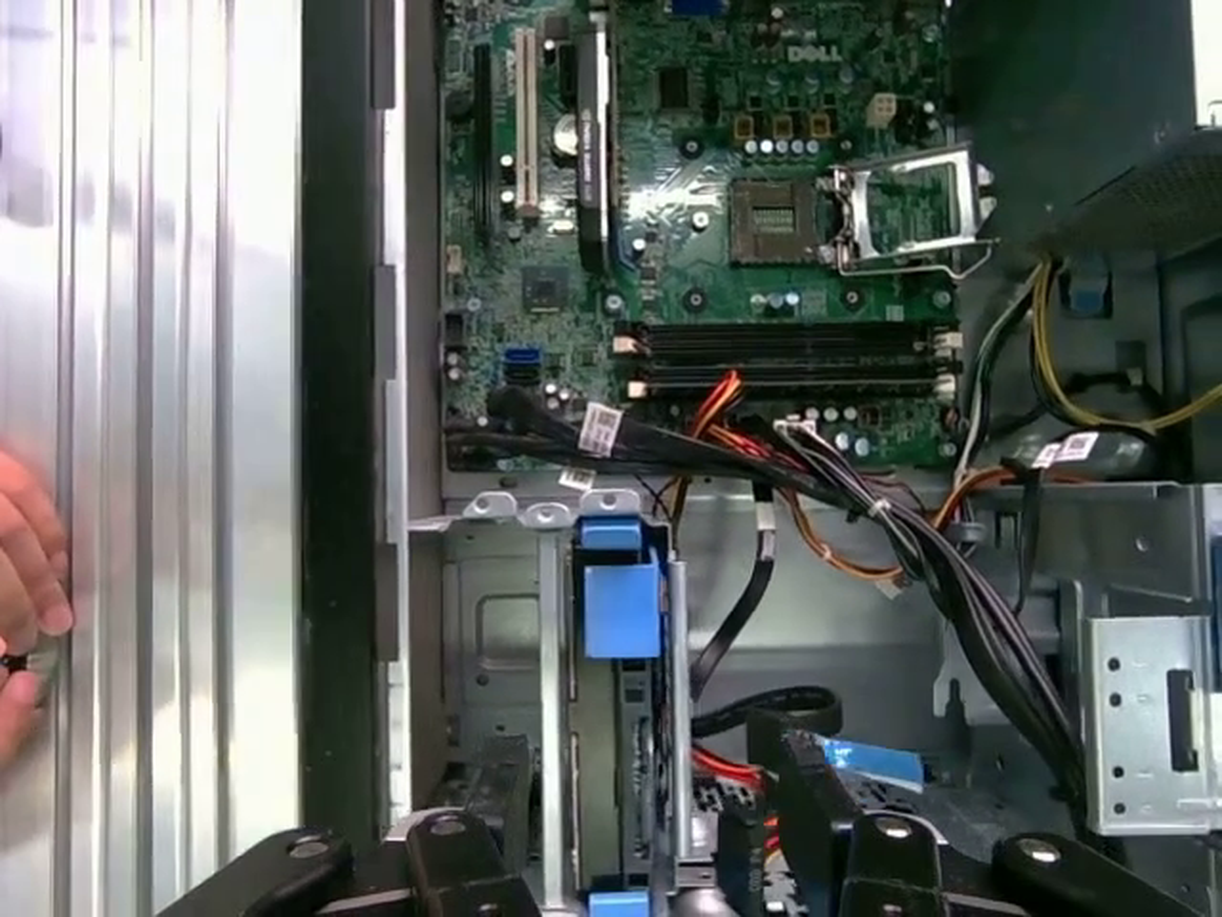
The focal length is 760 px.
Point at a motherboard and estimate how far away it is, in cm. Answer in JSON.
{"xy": [646, 214], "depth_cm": 36.1}
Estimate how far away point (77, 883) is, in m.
0.365
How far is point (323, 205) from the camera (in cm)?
20.2
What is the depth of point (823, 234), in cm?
36.1
